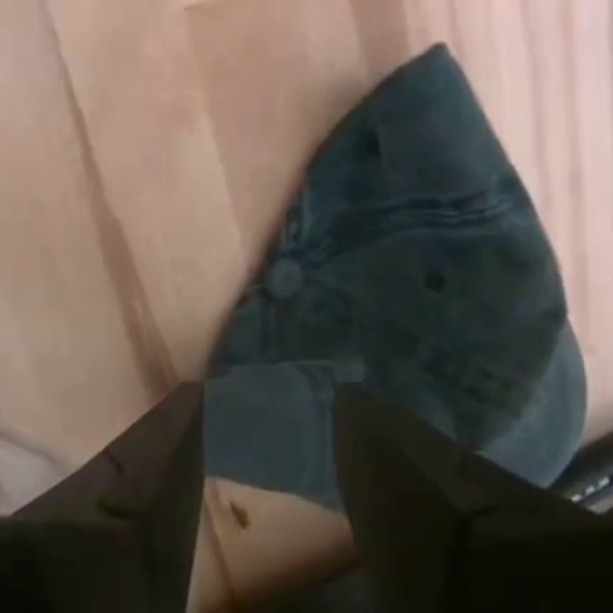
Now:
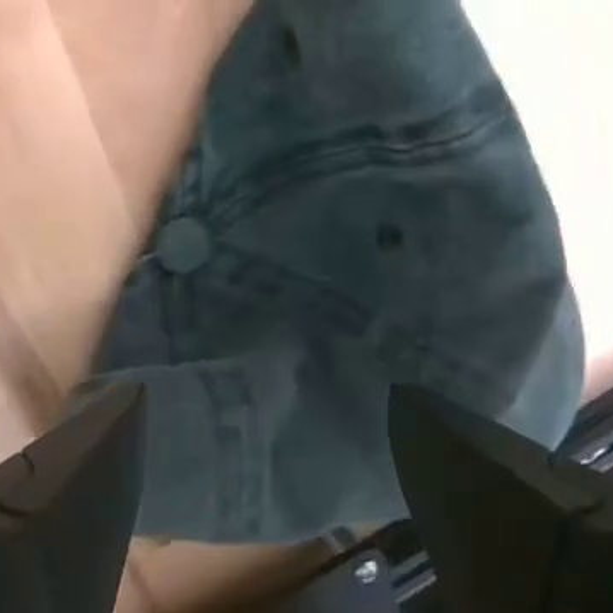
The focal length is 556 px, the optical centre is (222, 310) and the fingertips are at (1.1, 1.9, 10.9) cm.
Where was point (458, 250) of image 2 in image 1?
[488, 291]
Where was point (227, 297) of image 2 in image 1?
[313, 318]
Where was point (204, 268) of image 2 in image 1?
[296, 296]
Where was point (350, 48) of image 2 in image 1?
[414, 146]
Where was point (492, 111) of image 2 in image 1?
[512, 192]
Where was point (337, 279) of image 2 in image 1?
[394, 309]
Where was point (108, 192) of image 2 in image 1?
[232, 237]
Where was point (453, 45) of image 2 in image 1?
[486, 147]
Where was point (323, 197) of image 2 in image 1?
[387, 248]
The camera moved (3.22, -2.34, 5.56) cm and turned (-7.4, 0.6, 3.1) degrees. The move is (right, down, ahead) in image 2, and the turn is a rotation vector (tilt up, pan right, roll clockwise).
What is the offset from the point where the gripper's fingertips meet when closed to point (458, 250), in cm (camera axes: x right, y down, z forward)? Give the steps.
Same point in image 1: (488, 291)
Lens distortion: small
Without the rotation = (488, 291) rotated by (7.4, -0.6, -3.1) degrees = (481, 204)
Shift in y = 204 - 250 = -46 px
Pixels from centre = 204 - 310 = -106 px
Depth = (focal length · move down - pixels from centre · move ahead) / shift = (556 · (-2.34) - (-106) · 5.56) / (-46) = (-1301.04 - (-589.36)) / (-46) = -711.68 / (-46) = 15.5 cm
Right of the camera = (x - centre x) · depth / focal length = (458 - 222) · 15.5 / 556 = 6.6 cm
Down from the camera = (y - centre y) · depth / focal length = (250 - 310) · 15.5 / 556 = -1.7 cm
Offset = (right, down, depth) - fingertips = (6.6, -1.7, 15.5) - (1.1, 1.9, 10.9) = (5.5, -3.6, 4.6) cm
Between the fingers? no
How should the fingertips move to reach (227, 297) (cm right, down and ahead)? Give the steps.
Same point in image 1: (313, 318)
Lens distortion: small
Without the rotation = (313, 318) rotated by (7.4, -0.6, -3.1) degrees = (306, 241)
Shift in x = 306 - 227 = 79 px
Pixels from centre = 306 - 222 = 84 px
Depth = (focal length · move right - pixels from centre · move ahead) / shift = (556 · 3.22 - 84 · 5.56) / 79 = (1790.32 - 467.04) / 79 = 1323.28 / 79 = 16.8 cm
Right of the camera = (x - centre x) · depth / focal length = (227 - 222) · 16.8 / 556 = 0.2 cm
Down from the camera = (y - centre y) · depth / focal length = (297 - 310) · 16.8 / 556 = -0.4 cm
Offset = (right, down, depth) - fingertips = (0.2, -0.4, 16.8) - (1.1, 1.9, 10.9) = (-0.9, -2.3, 5.9) cm
Between the fingers? no
